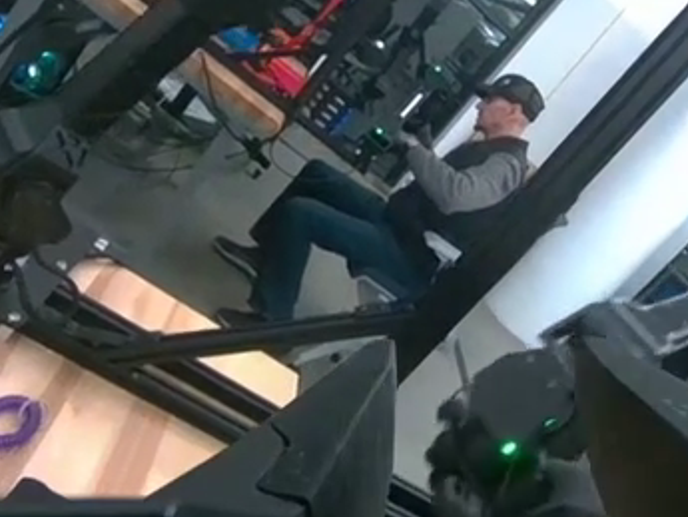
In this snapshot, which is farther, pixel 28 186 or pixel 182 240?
pixel 182 240

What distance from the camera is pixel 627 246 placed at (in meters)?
4.37

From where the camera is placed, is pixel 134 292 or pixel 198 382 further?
pixel 134 292

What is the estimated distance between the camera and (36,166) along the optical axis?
0.57 metres

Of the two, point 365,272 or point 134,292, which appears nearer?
point 134,292

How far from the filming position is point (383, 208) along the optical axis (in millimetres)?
2453

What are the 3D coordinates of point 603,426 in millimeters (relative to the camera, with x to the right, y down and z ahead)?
(38, 24, 90)

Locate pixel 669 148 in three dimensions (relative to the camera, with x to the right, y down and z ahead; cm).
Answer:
(224.2, -75.9, 418.7)

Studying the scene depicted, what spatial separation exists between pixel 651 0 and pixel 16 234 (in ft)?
15.24

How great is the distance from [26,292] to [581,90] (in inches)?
171.74

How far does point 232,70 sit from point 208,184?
132.2 centimetres

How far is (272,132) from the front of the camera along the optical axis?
6.241ft

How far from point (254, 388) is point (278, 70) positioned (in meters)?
1.56

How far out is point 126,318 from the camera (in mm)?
755

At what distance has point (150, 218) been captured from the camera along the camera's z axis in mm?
2688

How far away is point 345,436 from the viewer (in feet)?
0.23

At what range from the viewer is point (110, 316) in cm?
71.3

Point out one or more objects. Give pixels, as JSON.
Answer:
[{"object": "person", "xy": [431, 188]}]
